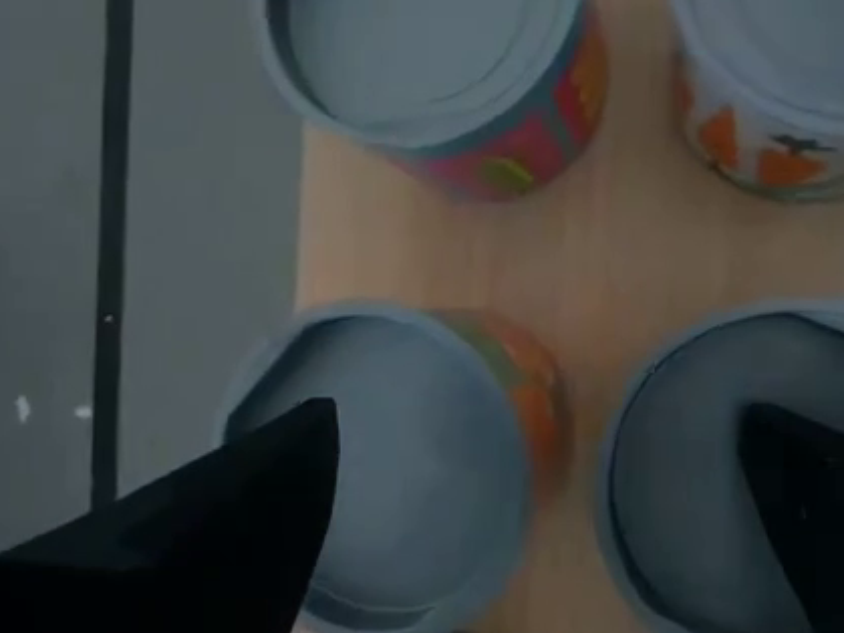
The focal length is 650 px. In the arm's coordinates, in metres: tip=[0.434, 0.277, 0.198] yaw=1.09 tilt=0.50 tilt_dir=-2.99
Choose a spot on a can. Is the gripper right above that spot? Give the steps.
Can: at (442, 384)
Going straight down, the gripper lands at: (605, 413)
Error right in the image ≈ -0.019 m
Error up in the image ≈ 0.008 m
Image right, in the arm's axes = (cos(yaw), sin(yaw)) = (cos(1.09), sin(1.09)) = (0.462, 0.887)
Image up, in the arm's axes = (-sin(yaw), cos(yaw)) = (-0.887, 0.462)
Move = error right · image right + error up · image up = -0.019 · (0.462, 0.887) + 0.008 · (-0.887, 0.462) = (-0.016, -0.013) m
New position = tip + move = (0.434, 0.277) + (-0.016, -0.013) = (0.418, 0.264) m
Length of the move = √((-0.016)² + (-0.013)²) = 0.021 m
Lined up (within 0.02 m)? 0.021 ≥ 0.02, so no
